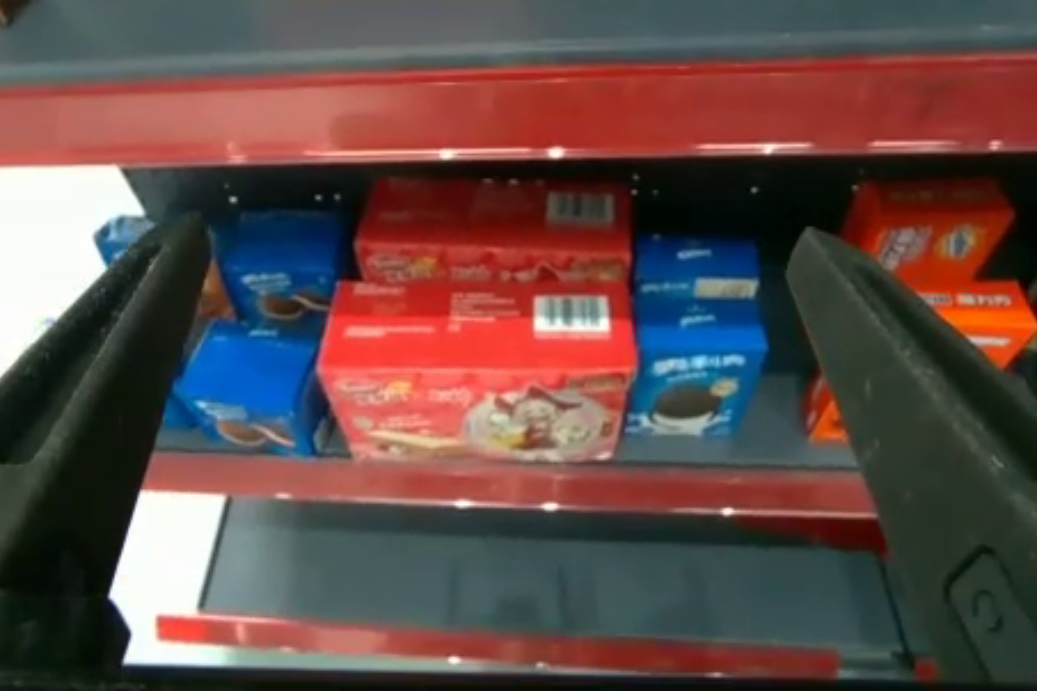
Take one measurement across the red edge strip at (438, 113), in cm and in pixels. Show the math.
True span ~ 3.9 cm
Endpoints: (438, 71), (440, 157)
Span in pixels = sqrt((440 - 438)**2 + (157 - 71)**2) = 86 px
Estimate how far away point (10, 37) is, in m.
0.39
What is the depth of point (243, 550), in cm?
97.4
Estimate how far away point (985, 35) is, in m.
0.30
